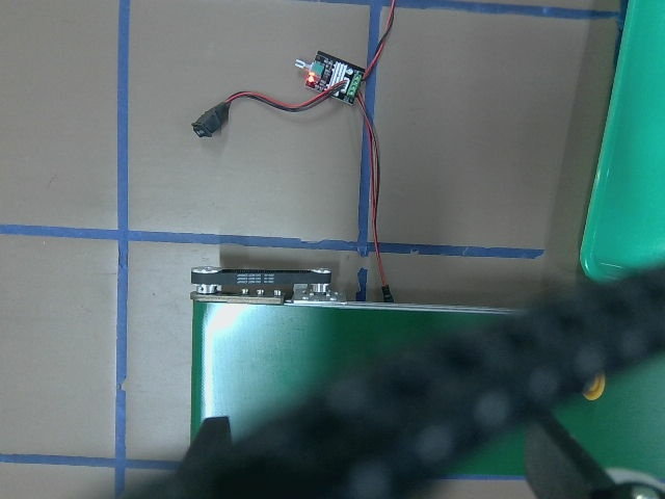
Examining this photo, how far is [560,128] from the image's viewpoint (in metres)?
0.48

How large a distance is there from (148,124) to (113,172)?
0.190 feet

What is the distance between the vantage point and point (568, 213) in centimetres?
48.8

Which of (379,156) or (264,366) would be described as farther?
(379,156)

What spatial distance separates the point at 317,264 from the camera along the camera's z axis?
1.596 feet

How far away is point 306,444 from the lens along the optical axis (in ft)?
0.41

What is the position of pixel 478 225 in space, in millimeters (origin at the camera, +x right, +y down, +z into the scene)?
(145, -27, 487)

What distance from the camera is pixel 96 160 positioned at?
472 mm

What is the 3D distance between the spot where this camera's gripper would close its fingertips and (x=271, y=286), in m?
0.29

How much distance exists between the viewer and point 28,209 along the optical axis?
47.5 centimetres

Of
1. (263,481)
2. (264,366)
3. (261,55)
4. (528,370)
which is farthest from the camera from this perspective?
(261,55)

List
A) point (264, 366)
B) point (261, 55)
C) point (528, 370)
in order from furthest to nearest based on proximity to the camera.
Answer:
point (261, 55), point (264, 366), point (528, 370)

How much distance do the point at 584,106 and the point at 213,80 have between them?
0.37 meters

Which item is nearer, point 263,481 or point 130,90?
point 263,481

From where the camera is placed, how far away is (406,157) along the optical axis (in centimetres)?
47.9

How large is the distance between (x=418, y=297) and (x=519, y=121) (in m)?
0.20

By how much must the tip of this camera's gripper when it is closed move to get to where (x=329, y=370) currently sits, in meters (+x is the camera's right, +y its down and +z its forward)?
(-0.017, 0.048, 0.267)

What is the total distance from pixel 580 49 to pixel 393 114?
19.5 cm

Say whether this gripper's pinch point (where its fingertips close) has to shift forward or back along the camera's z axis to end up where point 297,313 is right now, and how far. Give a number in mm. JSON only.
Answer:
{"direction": "forward", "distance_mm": 262}

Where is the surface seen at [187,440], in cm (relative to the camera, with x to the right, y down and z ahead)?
(-15.3, 19.6, 50.0)

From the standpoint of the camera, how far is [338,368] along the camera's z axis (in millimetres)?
428

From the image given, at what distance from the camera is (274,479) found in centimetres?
12.0

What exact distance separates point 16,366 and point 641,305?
0.55 metres

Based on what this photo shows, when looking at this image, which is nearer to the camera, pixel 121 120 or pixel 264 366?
pixel 264 366

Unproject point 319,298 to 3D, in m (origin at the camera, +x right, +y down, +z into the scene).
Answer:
(-0.014, 0.043, 0.433)

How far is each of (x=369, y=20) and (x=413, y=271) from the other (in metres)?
0.25

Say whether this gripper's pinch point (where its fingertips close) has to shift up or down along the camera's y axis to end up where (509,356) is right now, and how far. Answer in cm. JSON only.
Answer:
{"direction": "up", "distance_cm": 2.5}
